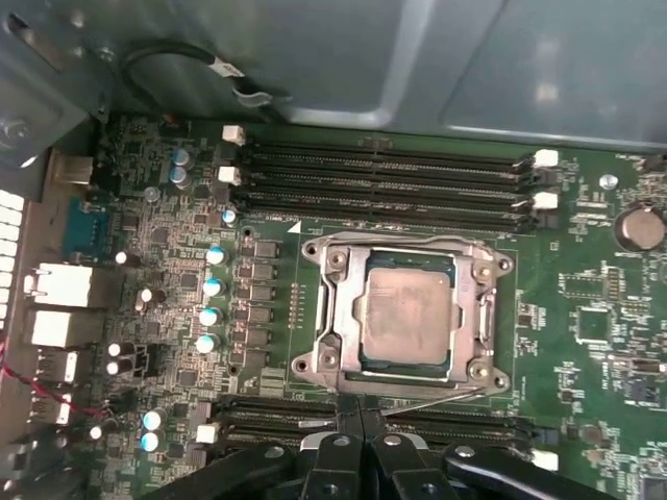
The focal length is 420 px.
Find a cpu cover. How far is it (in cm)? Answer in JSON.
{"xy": [344, 313], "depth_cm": 19.2}
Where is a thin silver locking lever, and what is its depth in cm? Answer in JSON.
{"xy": [435, 401], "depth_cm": 19.2}
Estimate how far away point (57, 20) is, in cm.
13.5
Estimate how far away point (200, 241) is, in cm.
20.2
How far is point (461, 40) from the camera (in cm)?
13.9
